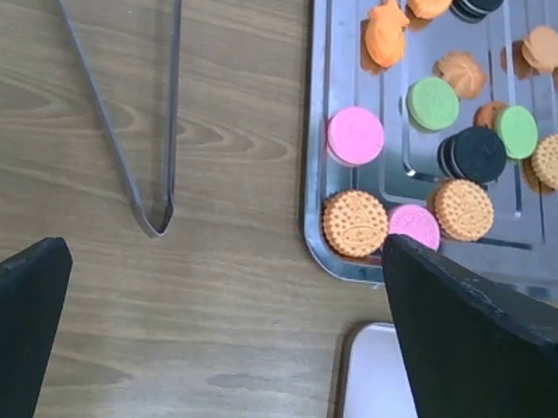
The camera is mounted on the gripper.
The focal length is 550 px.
**Question:** To bring the tray at x=539, y=247 to the dotted orange cookie at x=355, y=216, should the robot move it toward the left or the right side of the image?
a. right
b. left
**Answer:** b

**Question:** Measured directly from the gripper's fingertips, is the pink cookie at x=355, y=128 more than 6 inches away?
a. No
b. Yes
**Answer:** b

**Question:** In the image, is the pink cookie at x=355, y=128 up or down from the dotted orange cookie at x=355, y=216?
a. down
b. up
**Answer:** b

**Question:** In the picture, does the path from the tray at x=539, y=247 to the pink cookie at x=355, y=128 go down or up?
a. up
b. down
**Answer:** a

